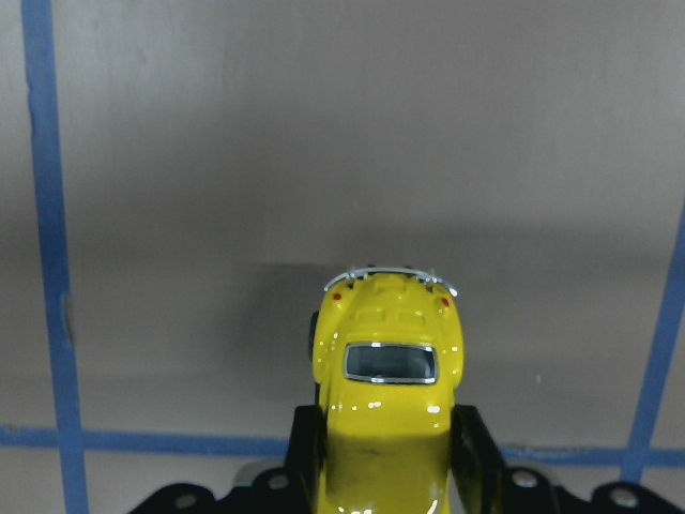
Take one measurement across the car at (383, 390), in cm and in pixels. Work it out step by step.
Real span ≈ 3.9 cm
Edge pixels: (318, 390), (454, 390)
Apparent span = 454 − 318 = 136 px
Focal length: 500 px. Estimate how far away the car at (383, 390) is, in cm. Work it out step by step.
Distance from the camera = focal length × real span ÷ apparent span = 500 × 3.9 ÷ 136 = 14.3 cm
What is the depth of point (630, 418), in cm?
21.1
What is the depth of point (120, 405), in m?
0.204
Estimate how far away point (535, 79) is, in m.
0.176
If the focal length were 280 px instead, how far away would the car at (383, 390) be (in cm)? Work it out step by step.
Distance from the camera = focal length × real span ÷ apparent span = 280 × 3.9 ÷ 136 = 8.0 cm
